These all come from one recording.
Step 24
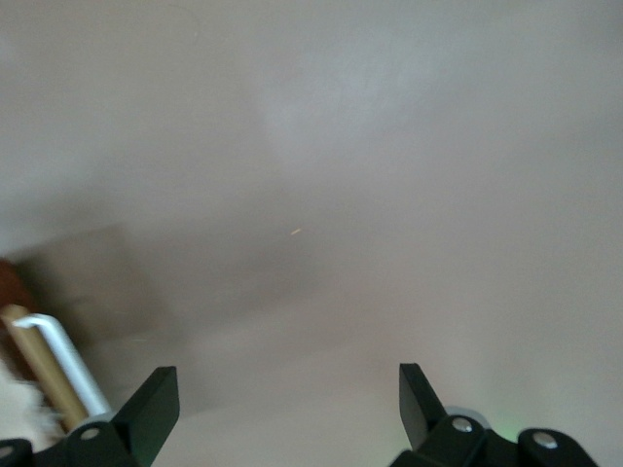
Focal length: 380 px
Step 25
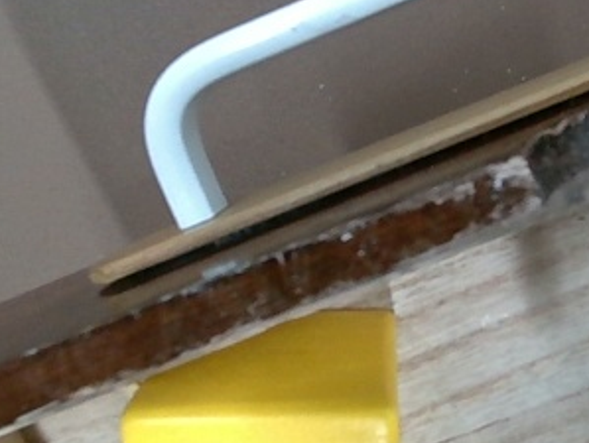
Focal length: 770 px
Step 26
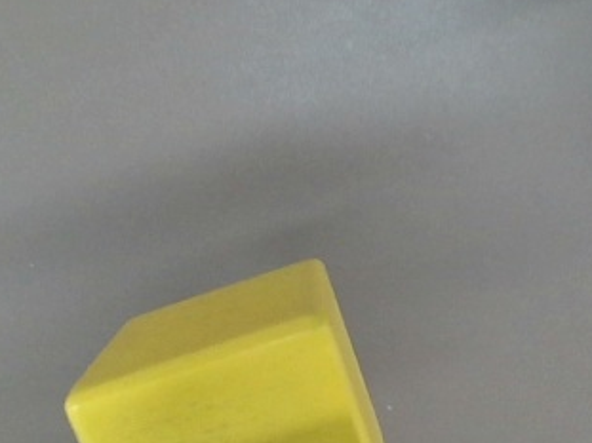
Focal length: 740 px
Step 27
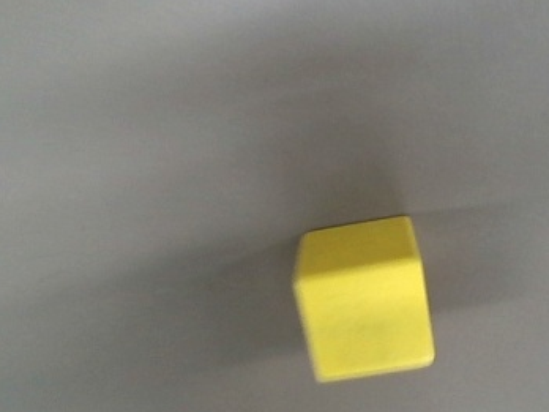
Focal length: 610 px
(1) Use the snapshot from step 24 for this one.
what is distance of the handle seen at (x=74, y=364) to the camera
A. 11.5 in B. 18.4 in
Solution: B. 18.4 in
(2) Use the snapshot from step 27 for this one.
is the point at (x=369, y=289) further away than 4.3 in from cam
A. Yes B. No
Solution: A. Yes
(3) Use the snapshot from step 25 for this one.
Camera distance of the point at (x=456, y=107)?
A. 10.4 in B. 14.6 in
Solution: A. 10.4 in
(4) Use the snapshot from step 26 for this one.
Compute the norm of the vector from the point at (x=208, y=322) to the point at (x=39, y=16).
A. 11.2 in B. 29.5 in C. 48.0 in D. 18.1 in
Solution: A. 11.2 in
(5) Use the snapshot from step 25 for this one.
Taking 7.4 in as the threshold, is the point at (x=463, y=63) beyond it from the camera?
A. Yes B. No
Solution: A. Yes
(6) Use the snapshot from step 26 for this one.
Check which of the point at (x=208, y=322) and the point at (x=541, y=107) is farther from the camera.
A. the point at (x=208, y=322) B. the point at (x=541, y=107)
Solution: B. the point at (x=541, y=107)
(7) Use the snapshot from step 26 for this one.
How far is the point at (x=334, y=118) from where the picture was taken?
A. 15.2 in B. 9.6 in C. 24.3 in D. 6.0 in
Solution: A. 15.2 in
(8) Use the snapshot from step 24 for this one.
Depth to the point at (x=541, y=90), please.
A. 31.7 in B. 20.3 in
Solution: B. 20.3 in
